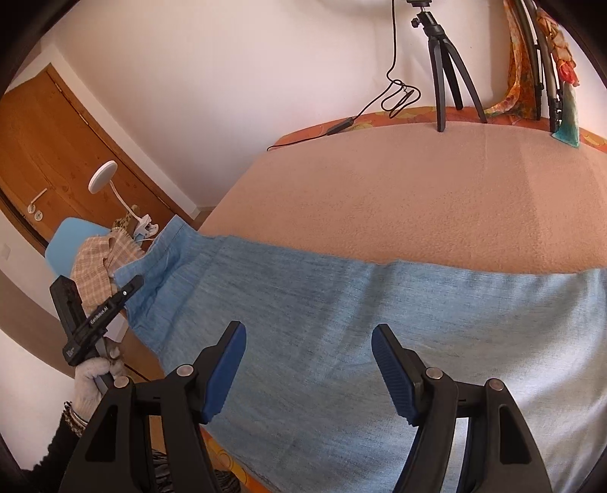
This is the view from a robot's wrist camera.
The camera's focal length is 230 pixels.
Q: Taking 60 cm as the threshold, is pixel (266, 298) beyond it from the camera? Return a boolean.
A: false
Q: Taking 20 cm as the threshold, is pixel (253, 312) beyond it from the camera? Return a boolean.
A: true
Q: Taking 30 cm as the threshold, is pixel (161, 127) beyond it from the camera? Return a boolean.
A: true
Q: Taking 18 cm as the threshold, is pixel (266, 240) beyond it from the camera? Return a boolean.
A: true
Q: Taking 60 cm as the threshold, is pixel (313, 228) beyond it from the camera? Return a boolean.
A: false
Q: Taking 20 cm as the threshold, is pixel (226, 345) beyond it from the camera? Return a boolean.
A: false
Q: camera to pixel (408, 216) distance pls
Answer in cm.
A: 22.9 cm
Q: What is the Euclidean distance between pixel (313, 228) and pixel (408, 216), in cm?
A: 11.9 cm
